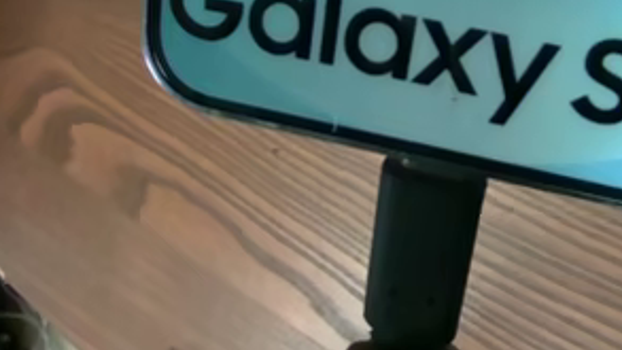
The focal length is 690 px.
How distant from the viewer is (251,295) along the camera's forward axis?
1.622 ft

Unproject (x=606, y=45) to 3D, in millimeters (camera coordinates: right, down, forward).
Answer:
(27, -12, 59)

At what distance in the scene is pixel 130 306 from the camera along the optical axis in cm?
61.1

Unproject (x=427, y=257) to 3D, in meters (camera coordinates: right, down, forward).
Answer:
(0.014, 0.010, 0.081)

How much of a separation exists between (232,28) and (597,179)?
4.0cm

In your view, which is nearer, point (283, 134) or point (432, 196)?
point (432, 196)

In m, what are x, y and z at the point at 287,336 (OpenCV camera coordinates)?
(-0.013, 0.105, 0.468)

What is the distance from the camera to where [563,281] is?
32.2 cm

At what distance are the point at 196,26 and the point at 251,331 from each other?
440 mm

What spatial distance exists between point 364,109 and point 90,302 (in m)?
0.64

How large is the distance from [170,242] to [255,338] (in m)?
0.12

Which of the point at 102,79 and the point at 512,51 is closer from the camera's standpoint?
the point at 512,51

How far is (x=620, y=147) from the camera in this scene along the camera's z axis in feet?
0.20

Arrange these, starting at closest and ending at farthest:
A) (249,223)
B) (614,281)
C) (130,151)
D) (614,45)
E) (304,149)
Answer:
(614,45)
(614,281)
(304,149)
(249,223)
(130,151)

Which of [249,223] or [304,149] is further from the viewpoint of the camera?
[249,223]

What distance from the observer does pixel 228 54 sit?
74mm

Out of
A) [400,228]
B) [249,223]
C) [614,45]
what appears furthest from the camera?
[249,223]

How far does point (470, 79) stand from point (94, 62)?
2.065 feet

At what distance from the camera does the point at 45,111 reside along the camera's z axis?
2.377 ft

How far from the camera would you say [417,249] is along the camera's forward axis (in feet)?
0.27

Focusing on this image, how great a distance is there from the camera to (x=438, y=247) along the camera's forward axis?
8.1 cm

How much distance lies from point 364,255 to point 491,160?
0.35m

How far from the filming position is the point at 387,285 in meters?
0.08
